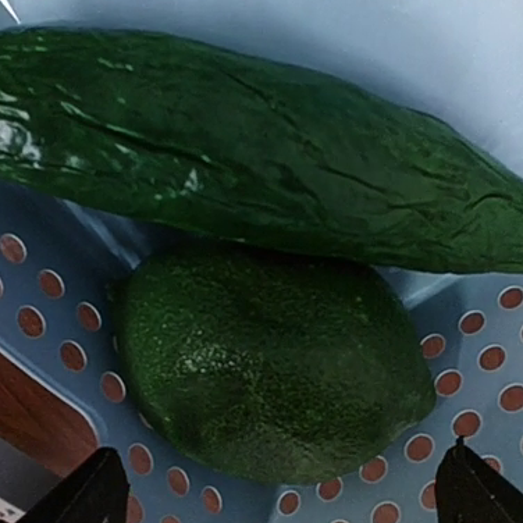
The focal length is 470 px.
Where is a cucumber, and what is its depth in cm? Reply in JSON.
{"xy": [163, 128], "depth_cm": 8.7}
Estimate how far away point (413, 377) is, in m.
0.111
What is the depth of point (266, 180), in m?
0.091
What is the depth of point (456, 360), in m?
0.126
